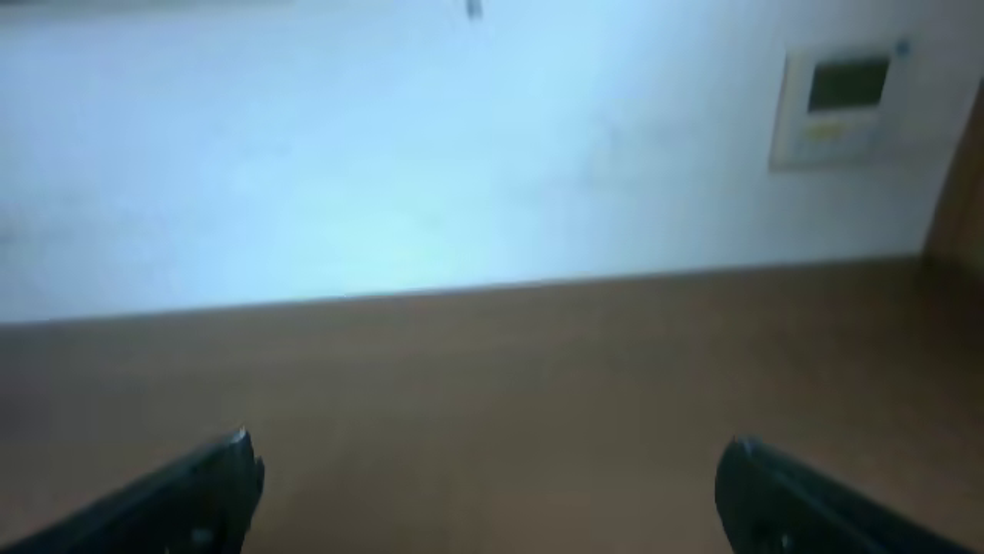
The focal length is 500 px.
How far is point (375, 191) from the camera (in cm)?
62.5
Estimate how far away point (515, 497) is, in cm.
36.4
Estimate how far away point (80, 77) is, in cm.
56.7
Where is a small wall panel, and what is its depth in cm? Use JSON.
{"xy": [838, 96], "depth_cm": 56.7}
